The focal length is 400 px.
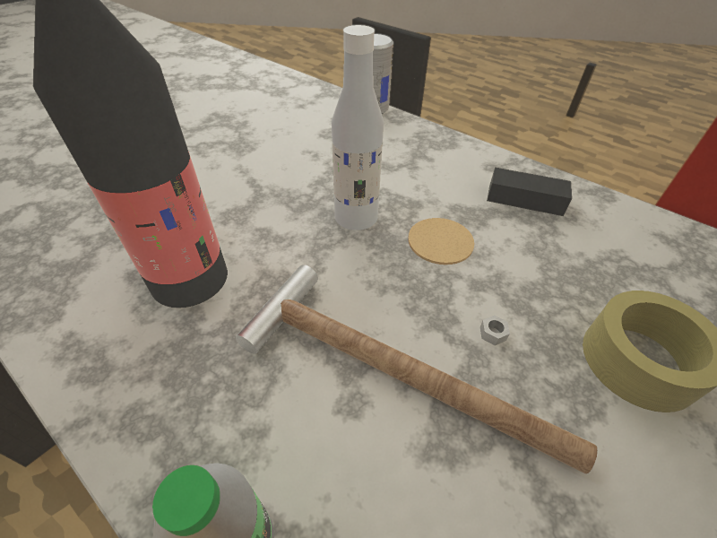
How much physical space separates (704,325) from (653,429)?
112 millimetres

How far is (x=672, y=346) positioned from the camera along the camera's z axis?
40.9 centimetres

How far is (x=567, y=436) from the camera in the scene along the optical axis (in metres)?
0.329

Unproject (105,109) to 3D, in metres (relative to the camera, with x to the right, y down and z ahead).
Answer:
(-0.179, -0.112, 0.283)

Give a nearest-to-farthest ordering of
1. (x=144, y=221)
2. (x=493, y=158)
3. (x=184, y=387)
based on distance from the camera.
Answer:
(x=144, y=221) < (x=184, y=387) < (x=493, y=158)

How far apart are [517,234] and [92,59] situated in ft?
1.585

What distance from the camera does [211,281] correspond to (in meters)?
0.443

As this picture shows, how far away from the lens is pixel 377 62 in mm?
687

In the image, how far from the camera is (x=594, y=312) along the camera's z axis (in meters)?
0.449

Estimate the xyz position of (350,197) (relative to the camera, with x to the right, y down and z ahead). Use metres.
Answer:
(-0.009, -0.089, 0.499)

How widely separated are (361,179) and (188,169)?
0.196 m

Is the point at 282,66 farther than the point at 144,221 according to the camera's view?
Yes

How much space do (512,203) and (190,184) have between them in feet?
1.406

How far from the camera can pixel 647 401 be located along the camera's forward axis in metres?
0.364

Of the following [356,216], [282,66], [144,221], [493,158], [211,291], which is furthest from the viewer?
[282,66]

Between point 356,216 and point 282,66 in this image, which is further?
point 282,66

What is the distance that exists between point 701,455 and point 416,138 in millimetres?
565

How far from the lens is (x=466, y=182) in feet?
2.020

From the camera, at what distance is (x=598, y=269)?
0.494m

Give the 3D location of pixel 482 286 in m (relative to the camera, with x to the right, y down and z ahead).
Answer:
(0.146, 0.021, 0.472)

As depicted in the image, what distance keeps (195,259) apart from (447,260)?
289 mm

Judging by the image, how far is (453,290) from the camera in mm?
468

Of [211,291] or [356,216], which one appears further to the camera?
[356,216]
